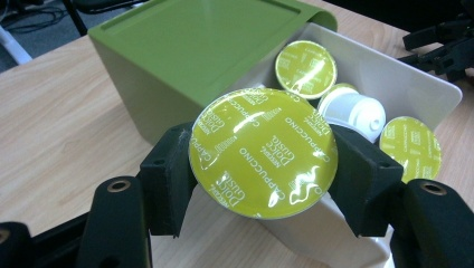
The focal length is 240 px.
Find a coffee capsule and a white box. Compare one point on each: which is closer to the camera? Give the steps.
Coffee capsule: at (263, 151), depth: about 7.7 cm
White box: at (403, 72), depth: about 18.1 cm
Comparison: 7.7 < 18.1
Closer to the camera: coffee capsule
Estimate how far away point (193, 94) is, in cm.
13.8
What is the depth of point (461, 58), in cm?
26.8
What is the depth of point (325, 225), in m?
0.130
